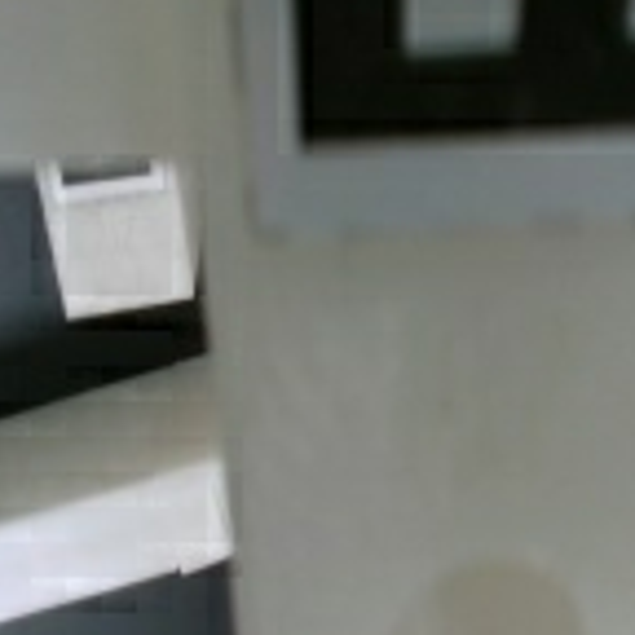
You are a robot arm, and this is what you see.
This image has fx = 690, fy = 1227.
the spot at (169, 491) depth (from camera) = 20.0 cm
camera-to-spot at (103, 200) distance = 16.4 cm
real distance the spot at (187, 377) to the spot at (169, 491) = 2.3 cm
distant one of the spot at (121, 390), the spot at (99, 249) = the spot at (121, 390)
